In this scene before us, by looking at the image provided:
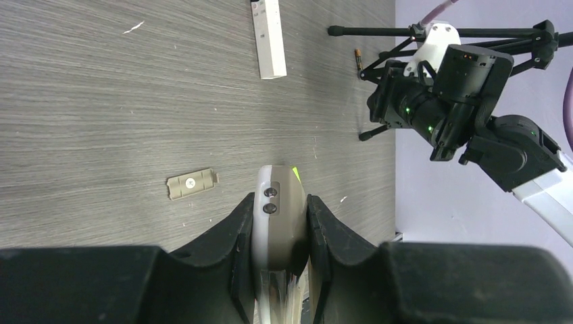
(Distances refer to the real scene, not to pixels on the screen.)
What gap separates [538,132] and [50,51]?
48.5 centimetres

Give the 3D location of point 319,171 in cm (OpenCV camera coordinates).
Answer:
(5.7, 1.5, 51.4)

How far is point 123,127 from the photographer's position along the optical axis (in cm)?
26.9

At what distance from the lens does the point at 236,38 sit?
36.8cm

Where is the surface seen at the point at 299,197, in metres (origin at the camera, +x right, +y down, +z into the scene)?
(0.005, 0.014, 0.117)

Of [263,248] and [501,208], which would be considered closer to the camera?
[263,248]

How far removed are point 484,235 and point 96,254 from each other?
855 mm

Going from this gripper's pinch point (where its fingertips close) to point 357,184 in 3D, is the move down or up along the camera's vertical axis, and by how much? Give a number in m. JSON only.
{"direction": "down", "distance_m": 0.029}

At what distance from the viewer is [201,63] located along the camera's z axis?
0.33m

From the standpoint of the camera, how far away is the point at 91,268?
0.03 m

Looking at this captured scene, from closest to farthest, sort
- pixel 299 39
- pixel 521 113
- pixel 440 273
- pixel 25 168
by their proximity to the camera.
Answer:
pixel 440 273
pixel 25 168
pixel 299 39
pixel 521 113

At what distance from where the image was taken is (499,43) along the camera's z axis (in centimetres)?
45.8

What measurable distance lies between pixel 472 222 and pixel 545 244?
14.0cm

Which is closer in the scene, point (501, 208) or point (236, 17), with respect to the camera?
point (236, 17)

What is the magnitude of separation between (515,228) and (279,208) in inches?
30.78

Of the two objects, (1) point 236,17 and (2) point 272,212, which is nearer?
(2) point 272,212

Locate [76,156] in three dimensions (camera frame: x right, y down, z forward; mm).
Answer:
(-175, -5, 241)

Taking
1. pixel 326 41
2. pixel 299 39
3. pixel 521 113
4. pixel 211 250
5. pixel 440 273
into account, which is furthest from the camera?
pixel 521 113

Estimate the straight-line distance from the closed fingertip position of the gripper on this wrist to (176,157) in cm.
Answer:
19.8

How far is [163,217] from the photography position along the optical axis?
0.30 meters

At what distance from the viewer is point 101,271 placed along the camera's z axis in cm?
3.3

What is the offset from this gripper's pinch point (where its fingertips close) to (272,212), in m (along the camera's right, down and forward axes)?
(-0.002, 0.000, -0.042)

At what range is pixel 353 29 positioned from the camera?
517mm

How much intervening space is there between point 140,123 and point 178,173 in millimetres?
64

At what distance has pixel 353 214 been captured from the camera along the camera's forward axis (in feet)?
2.03

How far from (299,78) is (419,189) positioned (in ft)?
1.67

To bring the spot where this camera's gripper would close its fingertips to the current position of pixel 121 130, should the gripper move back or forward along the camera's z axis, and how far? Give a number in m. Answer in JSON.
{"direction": "forward", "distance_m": 0.119}
